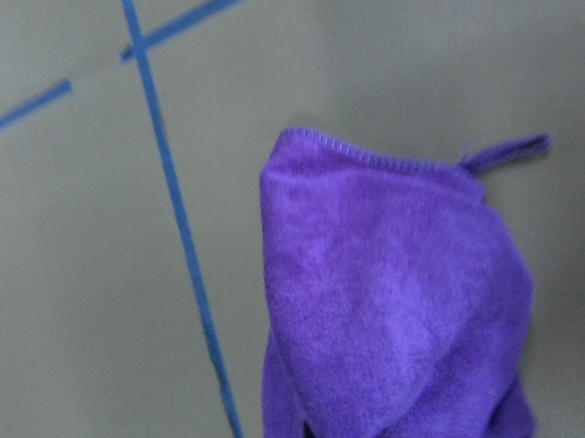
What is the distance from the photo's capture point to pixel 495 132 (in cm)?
21.3

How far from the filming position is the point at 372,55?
23.4 centimetres

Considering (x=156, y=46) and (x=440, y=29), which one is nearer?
(x=440, y=29)

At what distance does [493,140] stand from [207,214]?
181mm

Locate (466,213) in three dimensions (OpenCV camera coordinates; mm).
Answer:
(86, -2, 211)

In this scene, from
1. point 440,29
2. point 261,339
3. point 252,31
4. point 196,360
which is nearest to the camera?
point 440,29

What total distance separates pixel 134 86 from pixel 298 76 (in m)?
0.127

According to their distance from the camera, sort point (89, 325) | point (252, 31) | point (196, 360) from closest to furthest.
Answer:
point (252, 31) < point (196, 360) < point (89, 325)

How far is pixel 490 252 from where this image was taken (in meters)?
0.207

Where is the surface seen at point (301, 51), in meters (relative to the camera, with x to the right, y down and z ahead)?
(0.004, -0.098, 0.250)

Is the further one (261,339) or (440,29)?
(261,339)

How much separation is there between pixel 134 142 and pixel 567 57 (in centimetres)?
26.9

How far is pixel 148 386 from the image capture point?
0.328 metres

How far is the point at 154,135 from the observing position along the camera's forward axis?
0.300 m

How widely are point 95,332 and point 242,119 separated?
0.710ft

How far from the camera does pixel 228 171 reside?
279 millimetres

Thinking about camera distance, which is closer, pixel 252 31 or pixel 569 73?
pixel 569 73

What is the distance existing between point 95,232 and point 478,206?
10.91 inches

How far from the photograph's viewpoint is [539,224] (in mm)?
209

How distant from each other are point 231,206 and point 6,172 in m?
0.230

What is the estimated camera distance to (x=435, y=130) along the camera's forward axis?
0.225 meters

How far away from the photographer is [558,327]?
211 mm

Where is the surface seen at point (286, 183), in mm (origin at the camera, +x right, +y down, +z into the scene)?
(-4, -19, 239)
